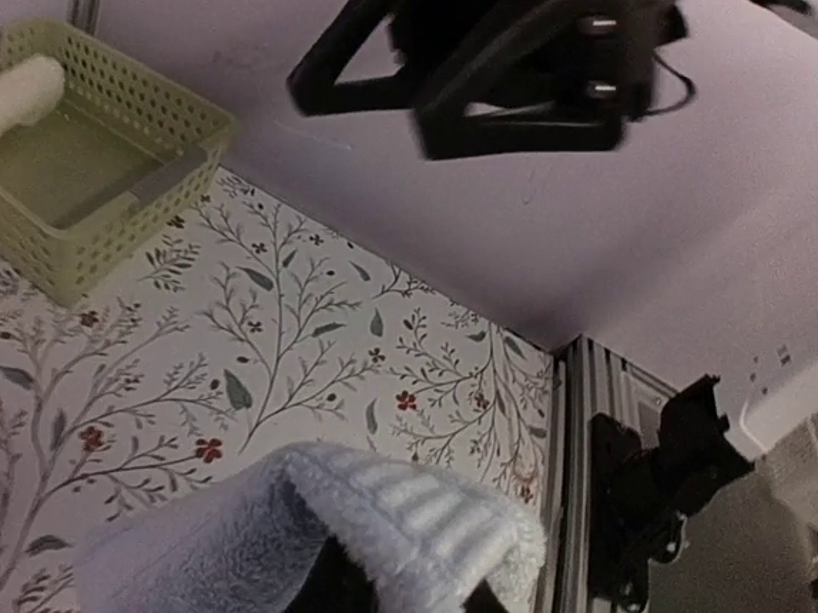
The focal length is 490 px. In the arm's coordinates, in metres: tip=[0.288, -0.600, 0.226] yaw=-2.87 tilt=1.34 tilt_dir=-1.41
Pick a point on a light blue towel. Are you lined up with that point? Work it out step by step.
Light blue towel: pixel (235, 545)
Going straight down, the gripper lands at: (236, 612)
Gap right in the image ≈ -0.024 m
Gap up in the image ≈ 0.002 m
Image right, in the arm's axes = (cos(yaw), sin(yaw)) = (cos(-2.87), sin(-2.87)) = (-0.963, -0.268)
Image up, in the arm's axes = (-sin(yaw), cos(yaw)) = (0.268, -0.963)
Move = gap right × image right + gap up × image up = -0.024 × (-0.963, -0.268) + 0.002 × (0.268, -0.963) = (0.024, 0.005) m
Goal = tip + move = (0.288, -0.600) + (0.024, 0.005) = (0.312, -0.595) m
Length of the move = √(0.024² + 0.005²) = 0.025 m
Lined up (within 0.02 m)? 0.025 ≥ 0.02, so no
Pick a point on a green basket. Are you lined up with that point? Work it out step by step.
Green basket: pixel (71, 191)
Going straight down, the gripper lands at: (236, 612)
Gap right in the image ≈ -0.219 m
Gap up in the image ≈ 0.273 m
Image right, in the arm's axes = (cos(yaw), sin(yaw)) = (cos(-2.87), sin(-2.87)) = (-0.963, -0.268)
Image up, in the arm's axes = (-sin(yaw), cos(yaw)) = (0.268, -0.963)
Move = gap right × image right + gap up × image up = -0.219 × (-0.963, -0.268) + 0.273 × (0.268, -0.963) = (0.284, -0.204) m
Goal = tip + move = (0.288, -0.600) + (0.284, -0.204) = (0.572, -0.804) m
Length of the move = √(0.284² + (-0.204)²) = 0.350 m
Lined up (within 0.02 m)? 0.350 ≥ 0.02, so no
